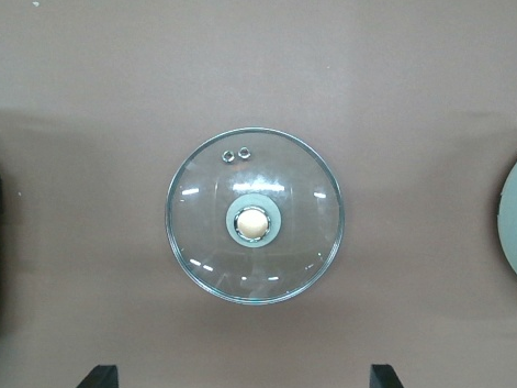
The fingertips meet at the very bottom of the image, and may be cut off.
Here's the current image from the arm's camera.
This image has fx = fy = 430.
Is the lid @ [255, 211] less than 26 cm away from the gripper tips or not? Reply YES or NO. NO
